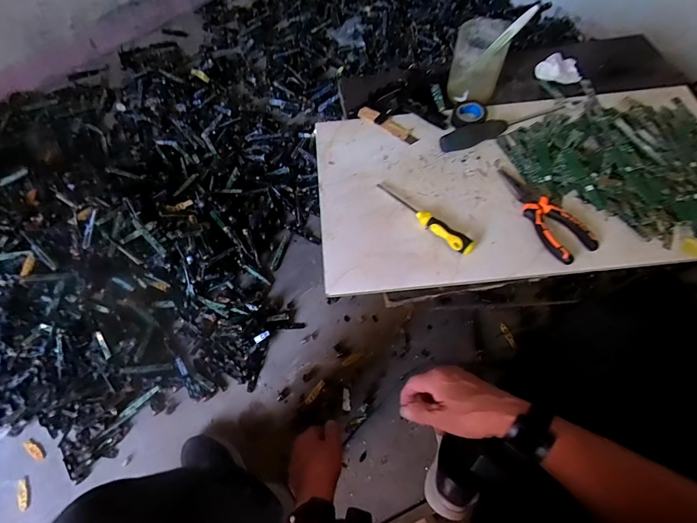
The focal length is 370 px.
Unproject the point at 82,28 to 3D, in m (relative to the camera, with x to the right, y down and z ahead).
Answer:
(-0.851, -0.745, 1.178)

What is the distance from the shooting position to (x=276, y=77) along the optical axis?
1210 millimetres

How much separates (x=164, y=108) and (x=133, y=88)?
146mm

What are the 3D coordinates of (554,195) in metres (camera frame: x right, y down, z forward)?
(0.280, -0.089, 0.502)

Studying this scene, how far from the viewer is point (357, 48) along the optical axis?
124.8 cm

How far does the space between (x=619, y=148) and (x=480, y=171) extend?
0.180 meters

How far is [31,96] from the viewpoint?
1.193m

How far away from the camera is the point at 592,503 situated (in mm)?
335

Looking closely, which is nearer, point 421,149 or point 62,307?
point 421,149

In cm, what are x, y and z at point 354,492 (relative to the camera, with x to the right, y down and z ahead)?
(1.2, 46.0, 73.3)

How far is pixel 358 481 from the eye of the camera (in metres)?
0.744

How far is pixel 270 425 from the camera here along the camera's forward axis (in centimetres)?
79.3

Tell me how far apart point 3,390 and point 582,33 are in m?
1.708

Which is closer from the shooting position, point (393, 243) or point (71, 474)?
point (393, 243)

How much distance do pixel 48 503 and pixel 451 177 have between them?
3.235ft

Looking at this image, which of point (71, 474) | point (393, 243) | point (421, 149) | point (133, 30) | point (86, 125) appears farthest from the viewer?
point (133, 30)

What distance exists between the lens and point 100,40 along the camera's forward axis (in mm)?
1219

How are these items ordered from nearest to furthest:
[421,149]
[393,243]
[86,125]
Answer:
[393,243]
[421,149]
[86,125]

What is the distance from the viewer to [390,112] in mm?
582

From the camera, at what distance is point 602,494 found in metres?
0.330

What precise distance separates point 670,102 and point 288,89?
97.3 centimetres

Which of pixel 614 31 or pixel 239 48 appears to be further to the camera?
pixel 239 48

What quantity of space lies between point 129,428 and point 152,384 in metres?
0.098
